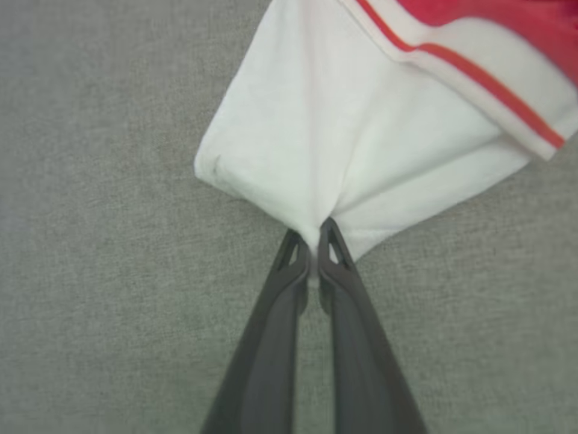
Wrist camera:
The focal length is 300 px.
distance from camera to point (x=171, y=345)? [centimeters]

13.1 centimeters

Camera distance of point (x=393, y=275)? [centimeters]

11.3 centimeters

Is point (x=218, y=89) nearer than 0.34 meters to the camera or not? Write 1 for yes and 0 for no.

1

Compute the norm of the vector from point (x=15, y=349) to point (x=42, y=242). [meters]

0.056 meters

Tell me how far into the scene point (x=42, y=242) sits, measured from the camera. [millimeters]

156 millimeters

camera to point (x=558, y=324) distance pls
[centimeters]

10.1 centimeters

